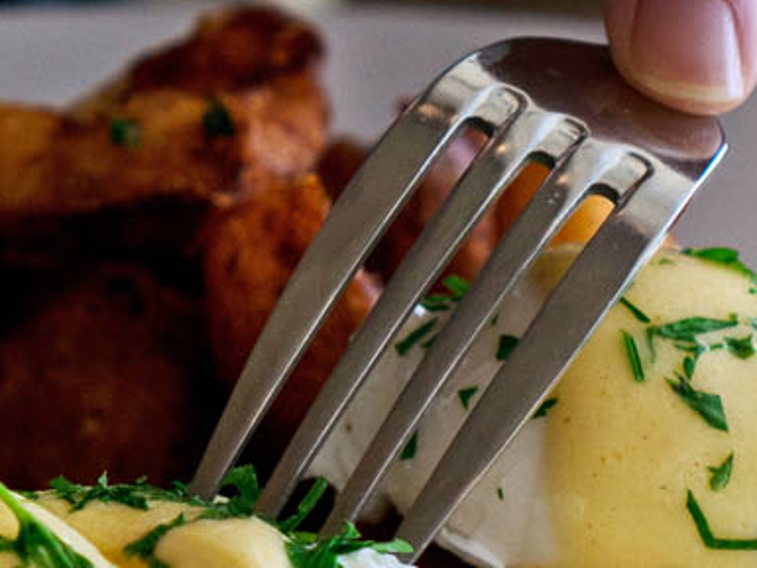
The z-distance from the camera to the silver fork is 15.8 inches.
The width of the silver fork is 1.1 inches.
